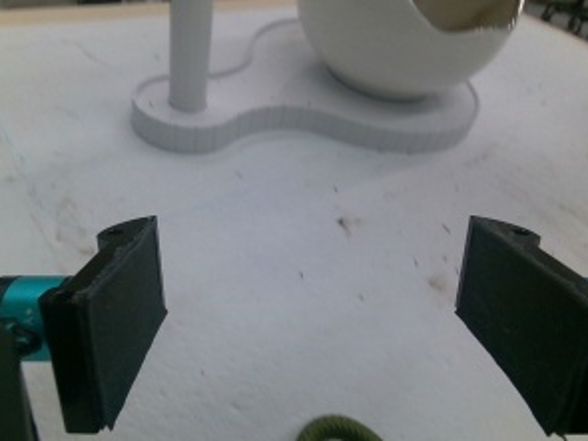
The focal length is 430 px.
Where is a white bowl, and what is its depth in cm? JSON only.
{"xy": [401, 46], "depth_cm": 23.4}
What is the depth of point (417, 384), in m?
0.159
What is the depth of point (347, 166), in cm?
24.7
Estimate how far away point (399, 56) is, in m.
0.240
